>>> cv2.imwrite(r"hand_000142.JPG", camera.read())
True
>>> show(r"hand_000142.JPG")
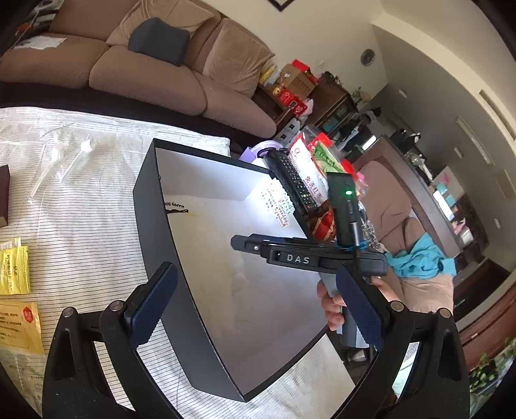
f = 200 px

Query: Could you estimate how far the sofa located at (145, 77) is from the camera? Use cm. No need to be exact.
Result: 65 cm
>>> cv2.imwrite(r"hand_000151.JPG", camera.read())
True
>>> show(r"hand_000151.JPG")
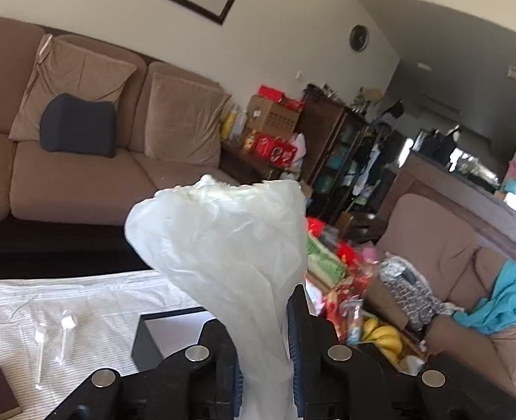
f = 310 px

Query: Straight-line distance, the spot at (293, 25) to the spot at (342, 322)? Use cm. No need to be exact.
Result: 235 cm
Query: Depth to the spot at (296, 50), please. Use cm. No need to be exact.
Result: 237 cm
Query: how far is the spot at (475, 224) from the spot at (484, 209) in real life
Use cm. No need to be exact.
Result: 12 cm
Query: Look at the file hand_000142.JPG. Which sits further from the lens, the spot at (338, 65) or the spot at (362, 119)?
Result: The spot at (362, 119)
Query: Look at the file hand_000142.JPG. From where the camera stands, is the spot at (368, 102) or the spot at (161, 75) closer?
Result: The spot at (161, 75)
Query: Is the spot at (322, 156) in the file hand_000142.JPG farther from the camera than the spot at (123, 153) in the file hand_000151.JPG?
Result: No
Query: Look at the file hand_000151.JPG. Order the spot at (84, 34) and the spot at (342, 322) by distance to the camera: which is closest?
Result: The spot at (342, 322)
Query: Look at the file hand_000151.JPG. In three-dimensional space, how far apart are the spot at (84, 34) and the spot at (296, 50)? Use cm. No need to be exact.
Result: 173 cm
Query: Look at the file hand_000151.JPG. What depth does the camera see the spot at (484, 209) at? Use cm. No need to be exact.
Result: 167 cm
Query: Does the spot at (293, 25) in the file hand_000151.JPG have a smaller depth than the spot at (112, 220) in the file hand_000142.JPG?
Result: No
